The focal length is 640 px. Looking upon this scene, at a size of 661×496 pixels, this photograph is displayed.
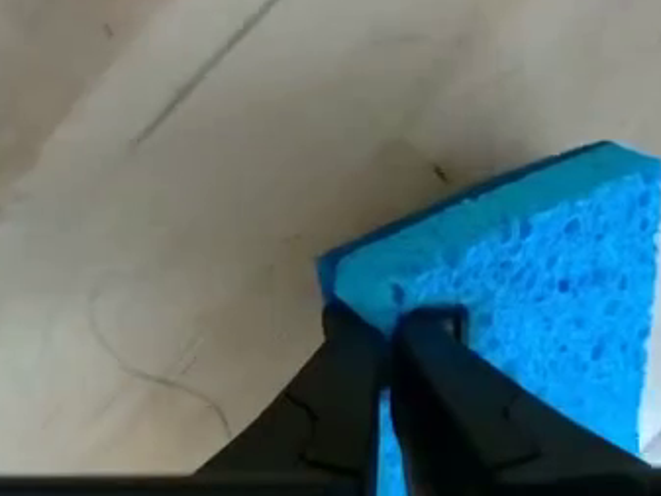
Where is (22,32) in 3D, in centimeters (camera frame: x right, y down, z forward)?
(-4.5, -3.2, 9.4)

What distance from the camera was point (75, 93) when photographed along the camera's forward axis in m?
0.10

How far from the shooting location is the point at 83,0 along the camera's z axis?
95 millimetres

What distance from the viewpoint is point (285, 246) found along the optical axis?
122mm

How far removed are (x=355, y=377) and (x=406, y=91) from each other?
0.06 metres

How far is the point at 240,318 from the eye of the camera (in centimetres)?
12.5

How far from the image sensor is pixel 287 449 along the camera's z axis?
2.44 inches

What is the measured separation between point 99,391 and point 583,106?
11.3 centimetres

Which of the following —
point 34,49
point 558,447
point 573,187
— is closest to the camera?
point 558,447

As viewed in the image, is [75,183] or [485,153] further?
[485,153]

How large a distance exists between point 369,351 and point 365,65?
0.05 metres

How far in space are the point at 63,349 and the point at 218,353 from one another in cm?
2.8

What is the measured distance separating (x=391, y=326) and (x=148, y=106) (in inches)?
2.08

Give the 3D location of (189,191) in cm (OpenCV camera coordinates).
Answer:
(-2.5, -1.0, 11.2)

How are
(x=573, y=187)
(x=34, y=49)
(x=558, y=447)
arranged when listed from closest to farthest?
1. (x=558, y=447)
2. (x=34, y=49)
3. (x=573, y=187)

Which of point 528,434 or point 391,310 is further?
point 391,310

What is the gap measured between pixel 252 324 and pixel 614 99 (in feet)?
0.30

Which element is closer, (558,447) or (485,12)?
(558,447)

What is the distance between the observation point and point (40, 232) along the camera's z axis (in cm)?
10.6

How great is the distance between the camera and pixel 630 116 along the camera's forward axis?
13.9cm

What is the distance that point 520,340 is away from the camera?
0.12m

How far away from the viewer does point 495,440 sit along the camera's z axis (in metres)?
0.06

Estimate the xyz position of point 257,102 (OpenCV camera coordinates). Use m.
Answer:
(-0.012, -0.025, 0.110)
